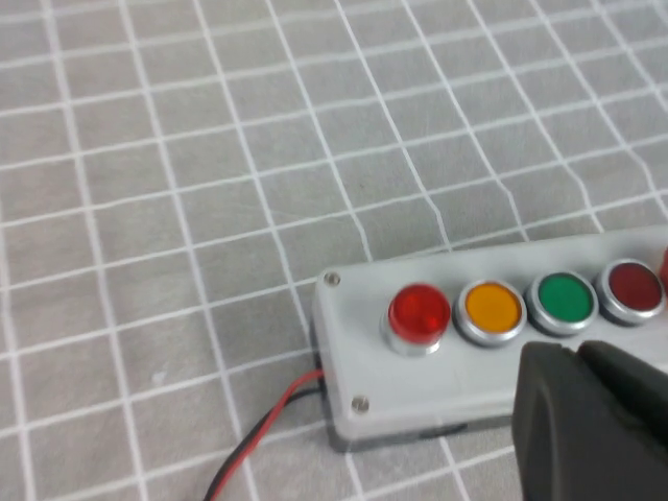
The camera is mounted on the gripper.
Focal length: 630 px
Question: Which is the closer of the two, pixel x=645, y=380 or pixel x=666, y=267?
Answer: pixel x=645, y=380

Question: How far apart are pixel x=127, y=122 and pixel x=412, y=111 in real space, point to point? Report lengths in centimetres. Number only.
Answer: 17.9

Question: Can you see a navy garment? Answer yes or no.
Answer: No

